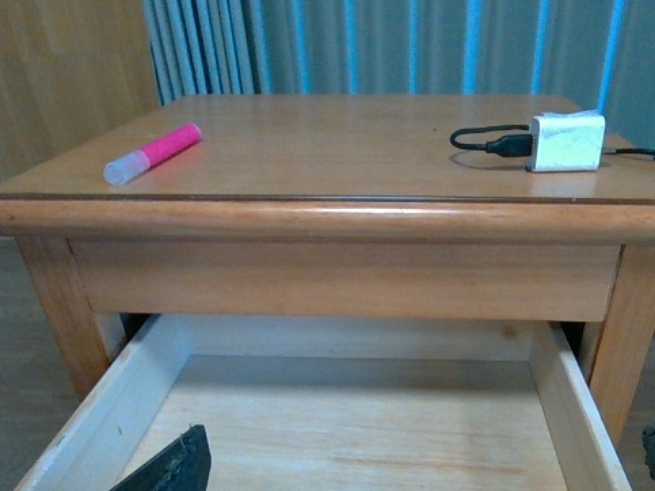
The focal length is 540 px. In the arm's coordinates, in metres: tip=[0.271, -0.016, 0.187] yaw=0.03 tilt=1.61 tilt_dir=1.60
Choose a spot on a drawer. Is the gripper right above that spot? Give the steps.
Drawer: pixel (574, 419)
Spot straight below the gripper: below the image
Error right in the image ~ 0.126 m
Error up in the image ~ 0.226 m
Image right, in the arm's axes = (cos(yaw), sin(yaw)) = (cos(0.03), sin(0.03)) = (1.000, 0.030)
Image up, in the arm's axes = (-sin(yaw), cos(yaw)) = (-0.030, 1.000)
Move = error right * image right + error up * image up = 0.126 * (1.000, 0.030) + 0.226 * (-0.030, 1.000) = (0.119, 0.230) m
Goal = tip + move = (0.271, -0.016) + (0.119, 0.230) = (0.390, 0.214) m
Length of the move = sqrt(0.119**2 + 0.230**2) = 0.259 m
Lined up (within 0.02 m)? 0.259 >= 0.02, so no
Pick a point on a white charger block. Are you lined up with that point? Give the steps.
White charger block: pixel (566, 140)
Spot straight below the gripper: below the image
Error right in the image ~ 0.122 m
Error up in the image ~ 0.310 m
Image right, in the arm's axes = (cos(yaw), sin(yaw)) = (cos(0.03), sin(0.03)) = (1.000, 0.030)
Image up, in the arm's axes = (-sin(yaw), cos(yaw)) = (-0.030, 1.000)
Move = error right * image right + error up * image up = 0.122 * (1.000, 0.030) + 0.310 * (-0.030, 1.000) = (0.113, 0.314) m
Goal = tip + move = (0.271, -0.016) + (0.113, 0.314) = (0.384, 0.298) m
Length of the move = sqrt(0.113**2 + 0.314**2) = 0.334 m
Lined up (within 0.02 m)? 0.334 >= 0.02, so no
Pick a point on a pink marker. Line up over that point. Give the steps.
Pink marker: pixel (151, 152)
Spot straight below the gripper: below the image
Error right in the image ~ -0.178 m
Error up in the image ~ 0.334 m
Image right, in the arm's axes = (cos(yaw), sin(yaw)) = (cos(0.03), sin(0.03)) = (1.000, 0.030)
Image up, in the arm's axes = (-sin(yaw), cos(yaw)) = (-0.030, 1.000)
Move = error right * image right + error up * image up = -0.178 * (1.000, 0.030) + 0.334 * (-0.030, 1.000) = (-0.188, 0.329) m
Goal = tip + move = (0.271, -0.016) + (-0.188, 0.329) = (0.083, 0.313) m
Length of the move = sqrt((-0.188)**2 + 0.329**2) = 0.379 m
Lined up to begin with (within 0.02 m)? 0.379 >= 0.02, so no
